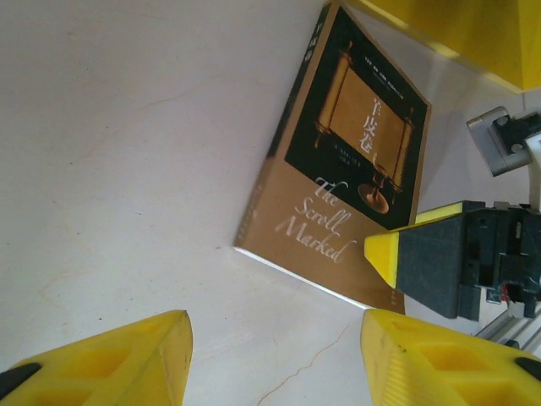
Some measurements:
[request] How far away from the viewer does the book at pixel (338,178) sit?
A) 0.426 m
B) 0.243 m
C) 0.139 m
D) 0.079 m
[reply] B) 0.243 m
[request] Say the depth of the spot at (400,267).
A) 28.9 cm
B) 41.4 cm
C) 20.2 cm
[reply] C) 20.2 cm
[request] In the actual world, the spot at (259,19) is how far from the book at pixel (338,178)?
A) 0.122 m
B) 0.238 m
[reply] A) 0.122 m
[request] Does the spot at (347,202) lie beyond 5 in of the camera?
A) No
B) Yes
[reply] B) Yes
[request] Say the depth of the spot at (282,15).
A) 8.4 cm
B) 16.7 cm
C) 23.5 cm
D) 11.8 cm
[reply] C) 23.5 cm
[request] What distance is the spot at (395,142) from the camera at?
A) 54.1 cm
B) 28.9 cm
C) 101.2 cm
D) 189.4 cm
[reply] B) 28.9 cm
